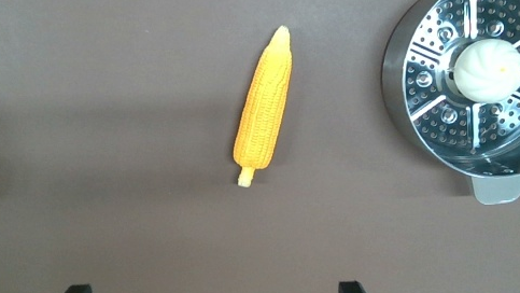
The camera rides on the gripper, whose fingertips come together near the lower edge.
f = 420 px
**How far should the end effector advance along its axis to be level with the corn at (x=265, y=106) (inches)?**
approximately 14.1 in

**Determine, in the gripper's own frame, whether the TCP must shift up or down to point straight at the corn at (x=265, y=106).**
up

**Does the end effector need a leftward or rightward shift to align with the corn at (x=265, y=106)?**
right

